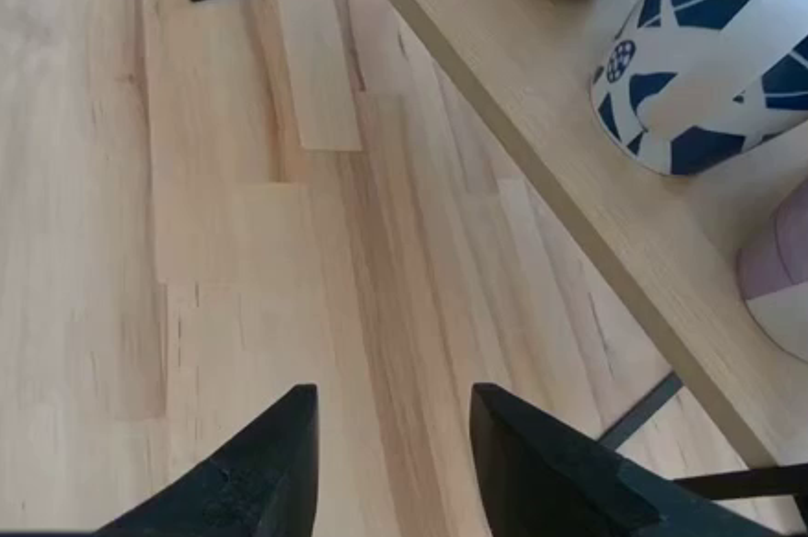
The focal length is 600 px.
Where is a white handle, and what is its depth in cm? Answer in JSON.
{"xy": [724, 72], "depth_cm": 18.6}
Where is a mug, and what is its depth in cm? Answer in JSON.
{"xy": [748, 45], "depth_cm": 16.7}
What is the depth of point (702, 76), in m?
0.199
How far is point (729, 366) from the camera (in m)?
0.220
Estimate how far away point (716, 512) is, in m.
0.062
